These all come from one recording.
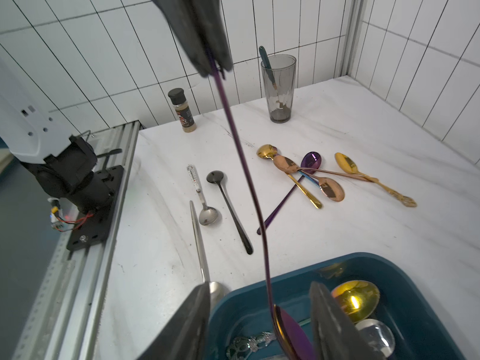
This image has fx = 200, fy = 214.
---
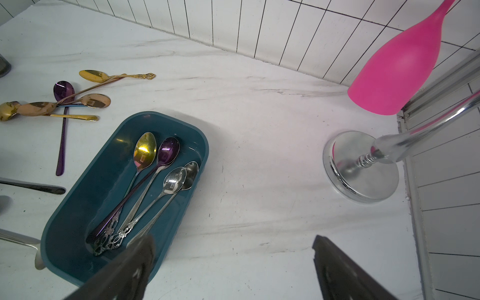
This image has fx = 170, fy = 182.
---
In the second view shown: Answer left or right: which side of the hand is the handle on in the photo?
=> Left
